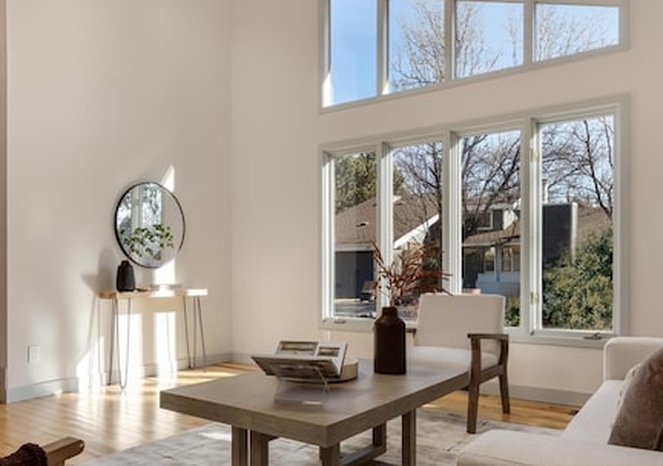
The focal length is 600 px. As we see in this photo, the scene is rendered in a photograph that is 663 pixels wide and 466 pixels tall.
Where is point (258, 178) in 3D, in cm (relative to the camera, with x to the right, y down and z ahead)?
(-73, -54, 591)

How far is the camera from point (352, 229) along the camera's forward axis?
555 cm

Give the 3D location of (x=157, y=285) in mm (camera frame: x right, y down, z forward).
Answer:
(-1509, 458, 5068)

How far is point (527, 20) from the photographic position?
4.62 meters

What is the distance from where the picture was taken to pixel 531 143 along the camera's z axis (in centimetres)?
456

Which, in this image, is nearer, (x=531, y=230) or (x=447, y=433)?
(x=447, y=433)

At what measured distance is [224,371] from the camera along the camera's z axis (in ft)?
17.9

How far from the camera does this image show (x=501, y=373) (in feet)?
12.8

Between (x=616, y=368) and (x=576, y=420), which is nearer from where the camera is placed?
(x=576, y=420)

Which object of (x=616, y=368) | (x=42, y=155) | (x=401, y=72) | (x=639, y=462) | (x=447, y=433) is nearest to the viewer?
(x=639, y=462)

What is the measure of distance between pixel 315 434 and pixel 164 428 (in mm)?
1913

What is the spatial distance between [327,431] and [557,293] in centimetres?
305

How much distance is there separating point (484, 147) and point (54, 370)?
3742 millimetres

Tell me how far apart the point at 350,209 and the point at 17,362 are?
10.00ft

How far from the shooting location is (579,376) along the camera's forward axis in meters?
4.26

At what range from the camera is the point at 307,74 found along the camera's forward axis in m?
5.68

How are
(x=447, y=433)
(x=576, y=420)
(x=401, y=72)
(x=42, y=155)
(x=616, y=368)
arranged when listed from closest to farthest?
(x=576, y=420), (x=616, y=368), (x=447, y=433), (x=42, y=155), (x=401, y=72)

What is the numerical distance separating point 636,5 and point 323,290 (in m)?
3.22

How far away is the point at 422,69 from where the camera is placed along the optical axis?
5.17 m

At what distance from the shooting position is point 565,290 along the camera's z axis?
4448 millimetres

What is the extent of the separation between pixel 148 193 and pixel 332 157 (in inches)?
68.0

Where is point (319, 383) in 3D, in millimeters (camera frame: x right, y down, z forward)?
(-51, 634, 2509)

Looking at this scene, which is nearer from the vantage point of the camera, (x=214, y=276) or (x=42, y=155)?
(x=42, y=155)
